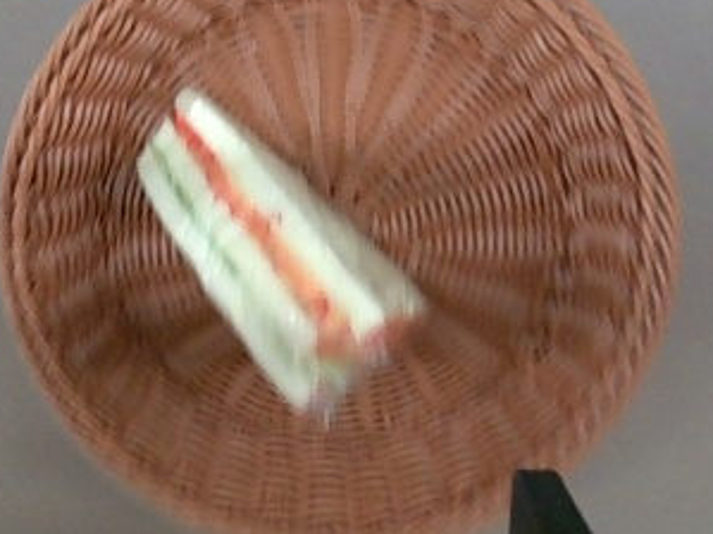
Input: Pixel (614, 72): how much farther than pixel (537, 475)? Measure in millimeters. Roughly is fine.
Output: 235
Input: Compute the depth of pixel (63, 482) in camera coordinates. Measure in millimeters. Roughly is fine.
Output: 484
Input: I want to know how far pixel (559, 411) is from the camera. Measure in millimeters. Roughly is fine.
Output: 432
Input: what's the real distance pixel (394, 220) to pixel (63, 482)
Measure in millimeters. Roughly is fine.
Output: 222
